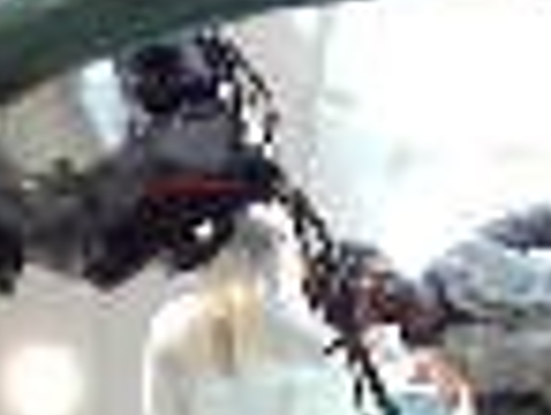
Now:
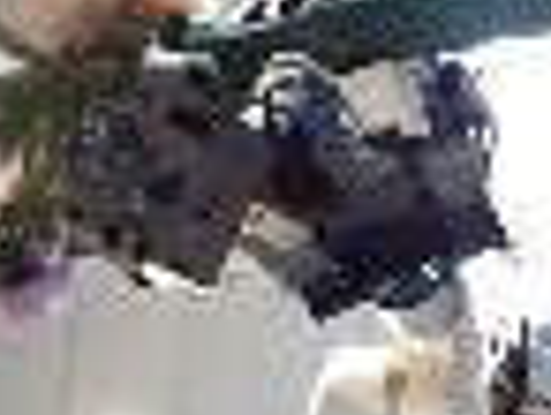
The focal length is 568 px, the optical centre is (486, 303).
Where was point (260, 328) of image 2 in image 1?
hidden
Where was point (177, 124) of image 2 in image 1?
moved
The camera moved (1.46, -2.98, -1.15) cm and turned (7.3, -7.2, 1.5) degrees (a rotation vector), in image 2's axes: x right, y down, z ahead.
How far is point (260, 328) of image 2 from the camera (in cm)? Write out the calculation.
Match in image 1: hidden, so can't triangulate
Depth ≈ 263.4 cm
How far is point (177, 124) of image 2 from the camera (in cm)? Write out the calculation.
Match in image 1: it moved, so can't triangulate
Depth ≈ 20.4 cm
